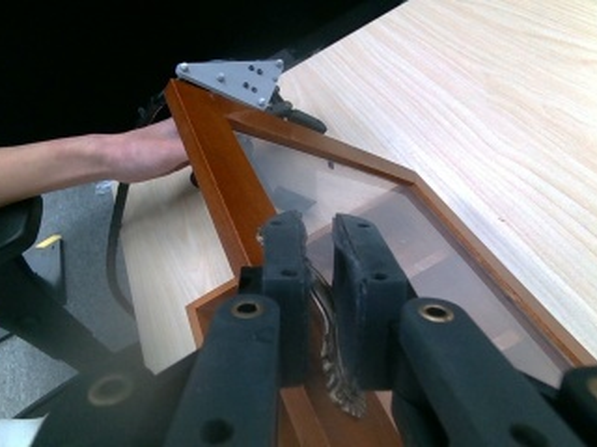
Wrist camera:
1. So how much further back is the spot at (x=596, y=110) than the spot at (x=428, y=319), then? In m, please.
0.281 metres
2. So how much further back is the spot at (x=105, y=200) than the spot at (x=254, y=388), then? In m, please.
1.522 metres
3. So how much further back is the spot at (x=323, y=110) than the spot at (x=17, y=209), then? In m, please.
0.083 metres
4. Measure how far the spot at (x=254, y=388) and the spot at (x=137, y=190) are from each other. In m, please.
0.473 metres
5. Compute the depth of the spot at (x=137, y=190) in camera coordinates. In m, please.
0.483 metres
